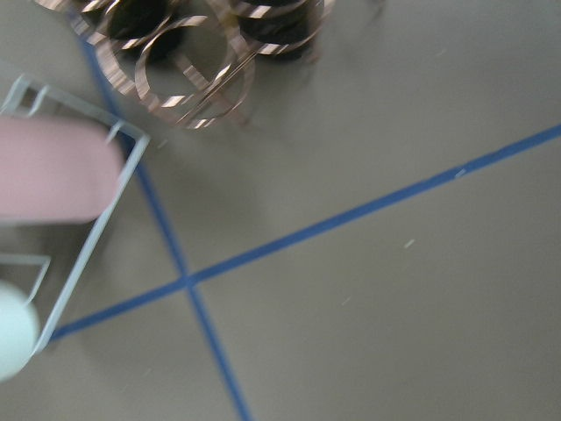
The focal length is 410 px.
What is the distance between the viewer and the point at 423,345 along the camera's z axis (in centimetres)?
35.6

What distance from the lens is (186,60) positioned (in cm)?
37.3

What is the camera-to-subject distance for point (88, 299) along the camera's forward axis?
375 mm

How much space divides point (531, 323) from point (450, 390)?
0.298 ft

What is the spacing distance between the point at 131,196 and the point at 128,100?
8.8 cm

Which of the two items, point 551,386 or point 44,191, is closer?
point 44,191

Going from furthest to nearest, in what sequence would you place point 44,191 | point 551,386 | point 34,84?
point 34,84
point 551,386
point 44,191

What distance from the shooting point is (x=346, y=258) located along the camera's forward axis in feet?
1.187

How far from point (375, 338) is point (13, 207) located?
11.60 inches

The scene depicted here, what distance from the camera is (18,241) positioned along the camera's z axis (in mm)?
379

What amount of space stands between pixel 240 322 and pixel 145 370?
0.098 metres

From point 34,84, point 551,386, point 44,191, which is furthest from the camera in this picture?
point 34,84

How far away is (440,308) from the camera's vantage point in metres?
0.356

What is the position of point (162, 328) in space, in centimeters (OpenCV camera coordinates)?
(-10.8, 10.5, 37.1)

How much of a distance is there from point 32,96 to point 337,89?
0.284 meters

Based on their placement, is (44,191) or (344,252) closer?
(44,191)

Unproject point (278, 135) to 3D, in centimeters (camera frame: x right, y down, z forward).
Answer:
(-0.2, -7.0, 36.8)

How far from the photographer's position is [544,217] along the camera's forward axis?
0.352 metres

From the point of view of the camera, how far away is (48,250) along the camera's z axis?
0.377 m

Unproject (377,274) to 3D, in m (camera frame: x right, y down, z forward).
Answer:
(0.085, 0.055, 0.360)

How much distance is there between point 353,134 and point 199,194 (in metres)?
0.149

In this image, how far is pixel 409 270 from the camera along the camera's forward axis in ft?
1.175

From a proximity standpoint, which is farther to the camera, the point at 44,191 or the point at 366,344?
the point at 366,344
